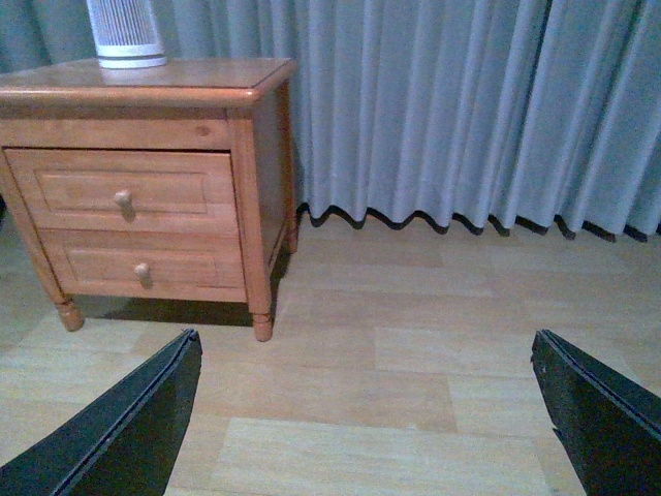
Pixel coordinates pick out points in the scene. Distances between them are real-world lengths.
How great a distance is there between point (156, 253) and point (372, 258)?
0.598 m

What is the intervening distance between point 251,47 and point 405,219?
26.60 inches

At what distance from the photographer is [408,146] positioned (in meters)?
1.122

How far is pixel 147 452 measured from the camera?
7.7cm

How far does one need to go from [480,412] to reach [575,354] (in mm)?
709

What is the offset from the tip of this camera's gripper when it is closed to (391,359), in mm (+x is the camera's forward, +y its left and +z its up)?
(723, -115, -190)

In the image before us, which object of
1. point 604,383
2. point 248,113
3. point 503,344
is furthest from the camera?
point 503,344

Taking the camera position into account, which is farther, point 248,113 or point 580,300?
point 580,300

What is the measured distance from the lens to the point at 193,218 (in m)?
0.699

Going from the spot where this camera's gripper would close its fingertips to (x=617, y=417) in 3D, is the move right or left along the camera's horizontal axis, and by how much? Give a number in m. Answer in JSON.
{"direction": "right", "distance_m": 0.045}

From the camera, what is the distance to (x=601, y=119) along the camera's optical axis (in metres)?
1.035

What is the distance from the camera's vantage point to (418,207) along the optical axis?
1251 millimetres

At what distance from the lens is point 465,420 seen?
69.8 centimetres

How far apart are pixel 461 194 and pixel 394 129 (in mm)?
283

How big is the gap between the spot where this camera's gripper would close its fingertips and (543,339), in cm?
4.3

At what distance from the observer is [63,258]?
2.481 ft

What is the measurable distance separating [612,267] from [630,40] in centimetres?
57.3

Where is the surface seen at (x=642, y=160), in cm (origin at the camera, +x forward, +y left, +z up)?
(102.8, -78.8, 23.3)

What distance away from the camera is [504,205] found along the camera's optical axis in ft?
3.967

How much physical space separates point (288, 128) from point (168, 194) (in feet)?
1.253

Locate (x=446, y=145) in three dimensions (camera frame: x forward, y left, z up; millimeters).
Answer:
(1128, -319, 296)

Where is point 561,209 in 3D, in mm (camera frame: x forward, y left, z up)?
(1234, -696, 132)

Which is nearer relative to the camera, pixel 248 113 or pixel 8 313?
pixel 248 113

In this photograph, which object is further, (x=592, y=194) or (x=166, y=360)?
(x=592, y=194)

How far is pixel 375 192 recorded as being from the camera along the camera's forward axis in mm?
1234

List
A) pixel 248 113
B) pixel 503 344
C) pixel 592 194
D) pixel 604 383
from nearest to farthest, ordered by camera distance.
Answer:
pixel 604 383
pixel 248 113
pixel 503 344
pixel 592 194

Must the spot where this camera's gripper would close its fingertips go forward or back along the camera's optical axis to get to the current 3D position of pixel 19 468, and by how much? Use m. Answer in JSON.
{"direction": "back", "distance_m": 0.040}
